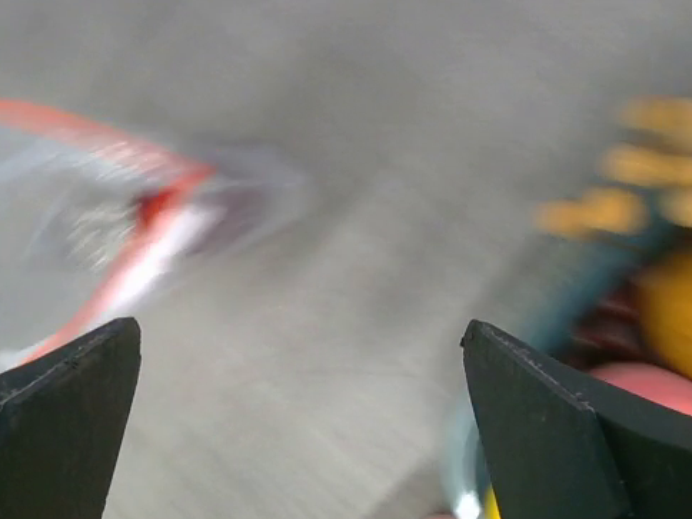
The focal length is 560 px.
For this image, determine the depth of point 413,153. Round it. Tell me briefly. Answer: About 42 cm.
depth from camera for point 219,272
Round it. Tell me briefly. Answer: Looks like 44 cm.
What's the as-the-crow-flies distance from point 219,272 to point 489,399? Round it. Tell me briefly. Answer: About 34 cm.
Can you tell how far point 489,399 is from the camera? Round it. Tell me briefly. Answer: Maybe 13 cm.
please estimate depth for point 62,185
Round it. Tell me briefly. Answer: I'd say 47 cm.
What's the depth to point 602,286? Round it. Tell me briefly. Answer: It's 33 cm away.
